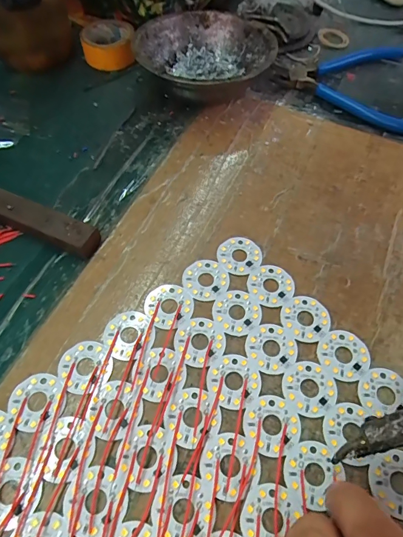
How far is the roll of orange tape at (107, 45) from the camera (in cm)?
37.9
